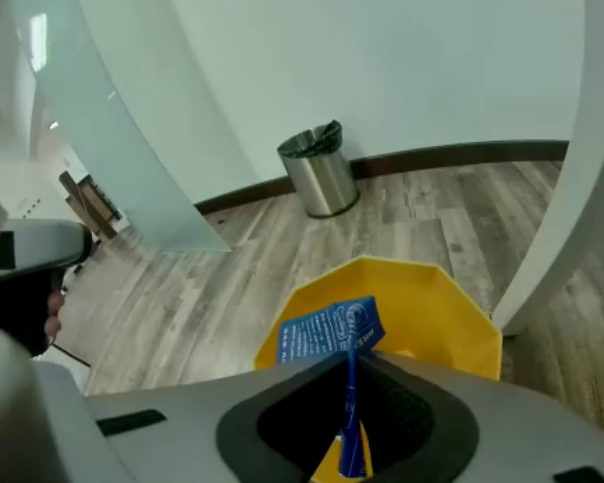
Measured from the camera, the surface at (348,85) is 68 cm away.
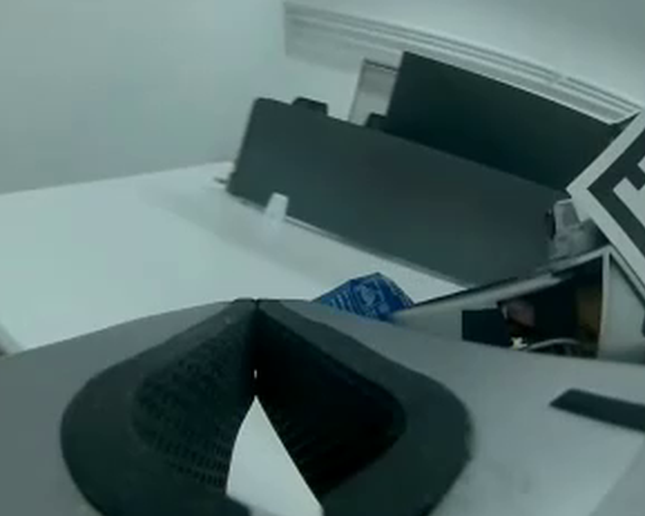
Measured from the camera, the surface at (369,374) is 8 cm away.
